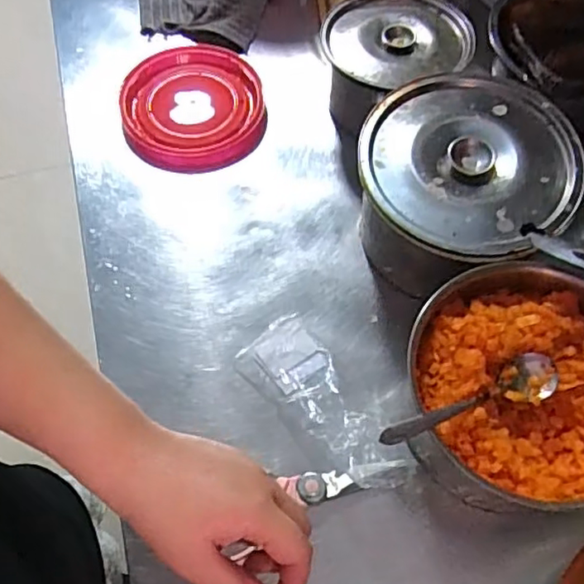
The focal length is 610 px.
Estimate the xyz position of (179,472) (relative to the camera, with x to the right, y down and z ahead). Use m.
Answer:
(-0.066, 0.105, 0.347)

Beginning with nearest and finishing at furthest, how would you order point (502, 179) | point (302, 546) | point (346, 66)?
point (302, 546), point (502, 179), point (346, 66)

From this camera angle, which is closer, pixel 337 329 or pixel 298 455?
pixel 298 455

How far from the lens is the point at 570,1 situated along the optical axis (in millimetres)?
698

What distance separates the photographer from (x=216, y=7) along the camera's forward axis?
0.784 metres

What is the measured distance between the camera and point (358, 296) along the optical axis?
0.615 meters

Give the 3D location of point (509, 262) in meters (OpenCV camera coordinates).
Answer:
(0.179, -0.023, 0.506)

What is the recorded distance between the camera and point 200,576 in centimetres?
33.5

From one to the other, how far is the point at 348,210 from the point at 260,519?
391 millimetres

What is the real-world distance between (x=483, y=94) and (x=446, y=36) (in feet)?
0.345

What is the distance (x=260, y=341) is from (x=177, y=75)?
363 millimetres

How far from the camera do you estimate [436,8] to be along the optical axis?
671 millimetres

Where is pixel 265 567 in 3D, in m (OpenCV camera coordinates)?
(-0.017, 0.172, 0.370)

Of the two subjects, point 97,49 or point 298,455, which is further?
point 97,49

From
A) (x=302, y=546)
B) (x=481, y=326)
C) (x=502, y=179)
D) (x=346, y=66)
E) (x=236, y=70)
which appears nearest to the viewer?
(x=302, y=546)

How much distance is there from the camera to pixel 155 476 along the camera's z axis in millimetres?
343

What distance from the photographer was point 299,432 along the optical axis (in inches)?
20.81

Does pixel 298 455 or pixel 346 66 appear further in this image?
pixel 346 66

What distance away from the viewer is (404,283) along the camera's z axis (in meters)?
0.590

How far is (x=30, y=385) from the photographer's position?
1.122 feet

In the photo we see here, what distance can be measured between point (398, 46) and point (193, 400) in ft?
1.377

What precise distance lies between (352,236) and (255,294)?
0.125 m

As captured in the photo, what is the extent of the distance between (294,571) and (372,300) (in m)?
0.315
